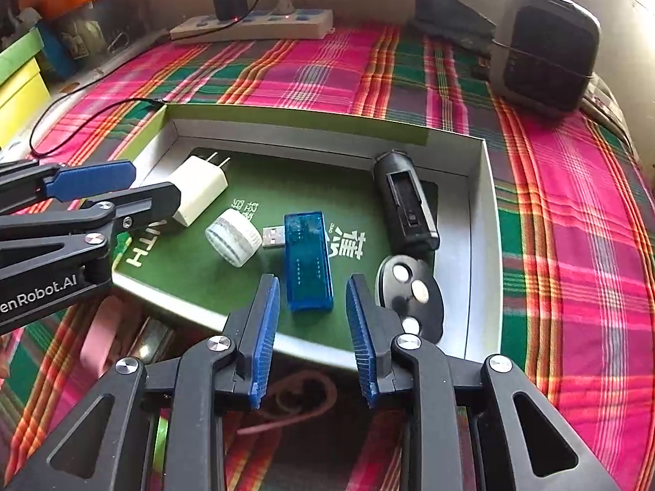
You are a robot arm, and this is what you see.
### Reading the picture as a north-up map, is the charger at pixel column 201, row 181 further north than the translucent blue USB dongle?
yes

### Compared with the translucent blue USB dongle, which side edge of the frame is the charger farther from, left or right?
right

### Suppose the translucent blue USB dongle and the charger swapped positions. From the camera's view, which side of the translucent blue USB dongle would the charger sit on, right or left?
right

